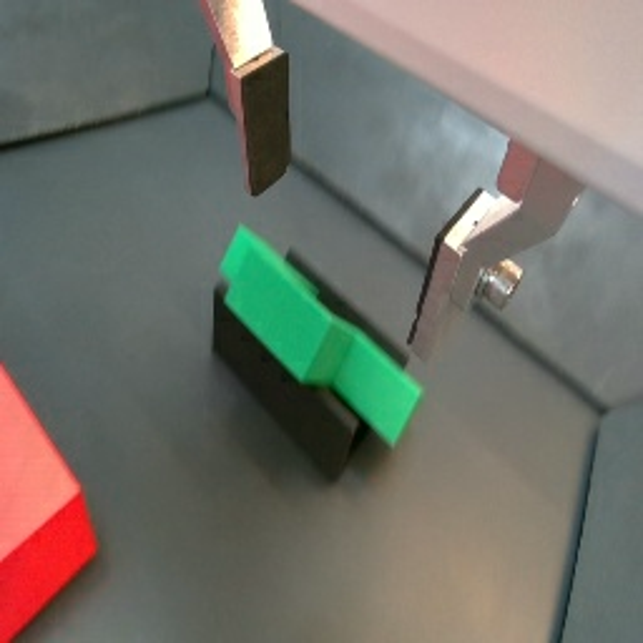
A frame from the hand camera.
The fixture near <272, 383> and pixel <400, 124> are 304 mm apart.
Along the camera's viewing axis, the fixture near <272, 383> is 266 mm out.
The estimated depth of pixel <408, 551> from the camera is 248 mm.
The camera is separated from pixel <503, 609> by 240 mm.
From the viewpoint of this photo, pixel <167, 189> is 403 mm away.
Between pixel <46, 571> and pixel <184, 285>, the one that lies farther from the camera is pixel <184, 285>.
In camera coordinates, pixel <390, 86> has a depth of 462 mm.
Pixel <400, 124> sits 453 mm from the camera.
